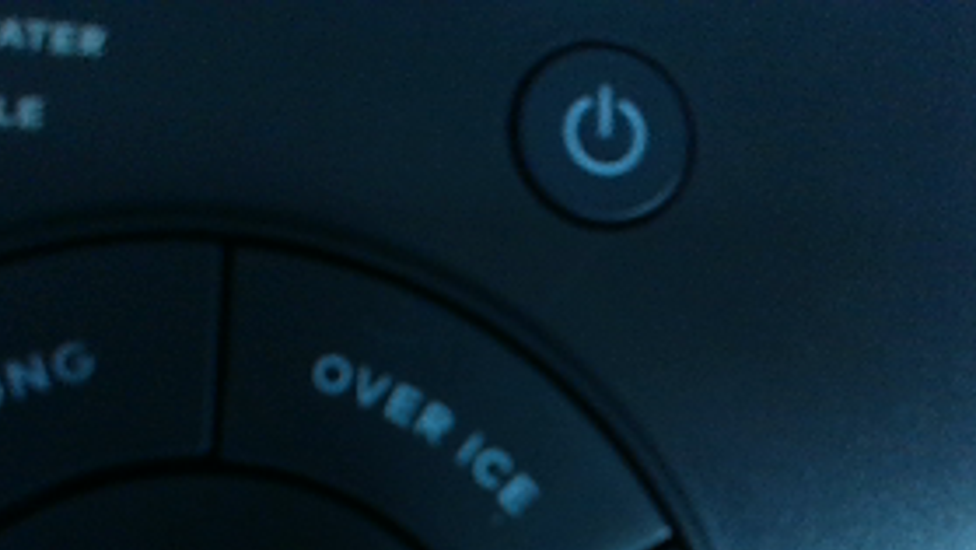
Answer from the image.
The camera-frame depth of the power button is 7 centimetres.
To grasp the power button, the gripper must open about 1 centimetre.
